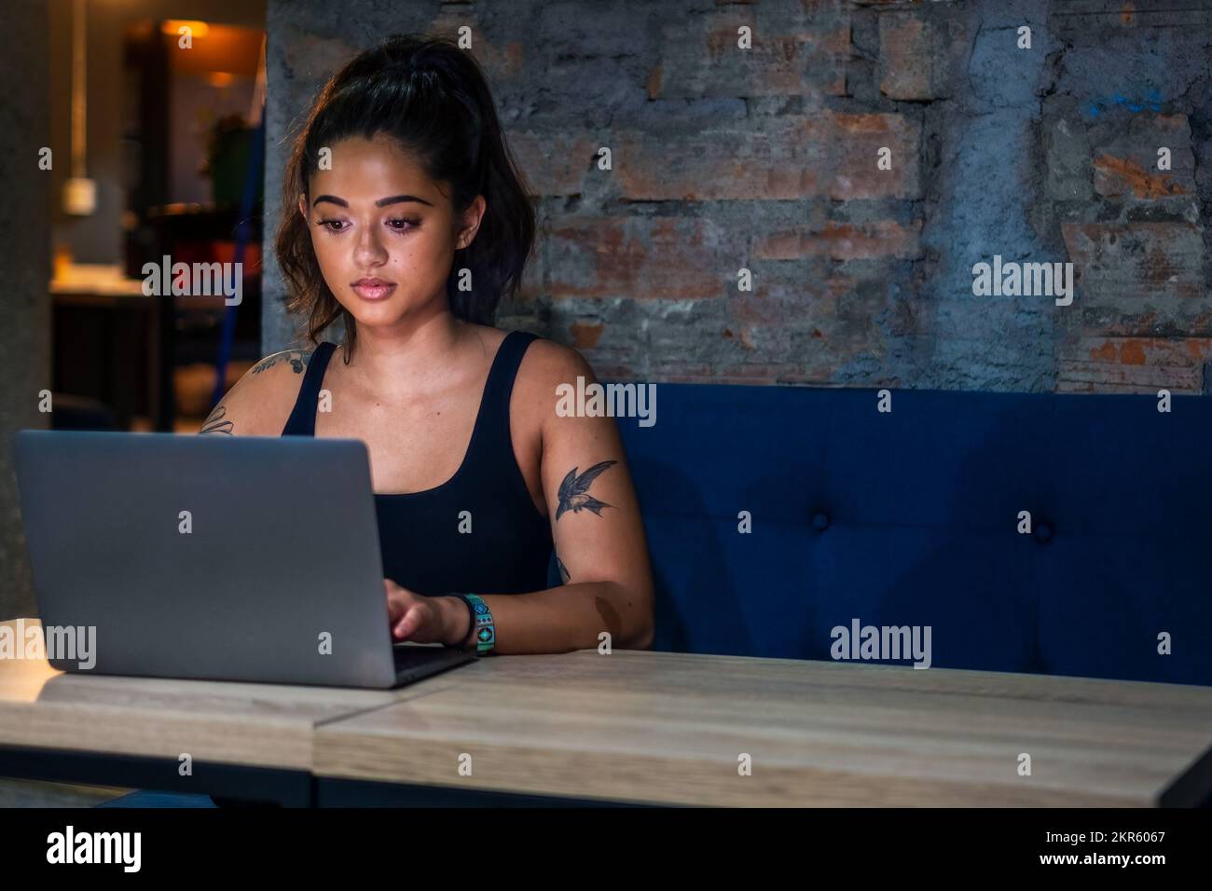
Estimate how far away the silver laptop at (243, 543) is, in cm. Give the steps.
Endpoints: (43, 636), (470, 653)
Real size ~ 33.6 cm
Size in the image = sqrt((470 - 43)**2 + (653 - 636)**2) = 427 px
Focal length ~ 1500 px
Depth = focal length * real size / size in the image = 1500 * 33.6 / 427 = 118.0 cm
